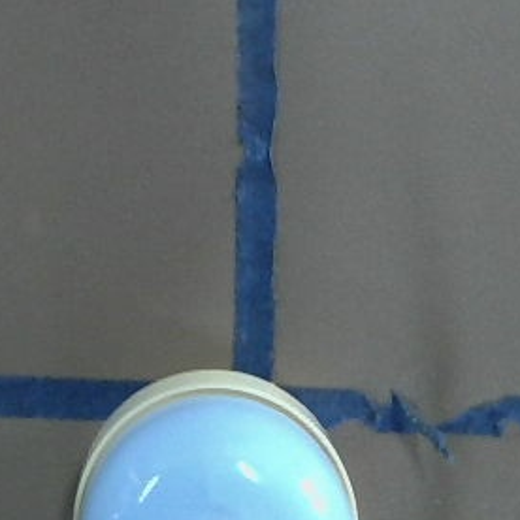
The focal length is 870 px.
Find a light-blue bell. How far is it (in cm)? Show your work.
Pixel: (217, 509)
Edge pixels: (76, 491), (353, 491)
Apparent size = 353 − 76 = 277 px
Actual size ≈ 6.0 cm
Depth = focal length × actual size / apparent size = 870 × 6.0 / 277 = 18.8 cm
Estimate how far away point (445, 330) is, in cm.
20.9
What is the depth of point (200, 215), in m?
0.212
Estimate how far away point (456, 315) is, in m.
0.210
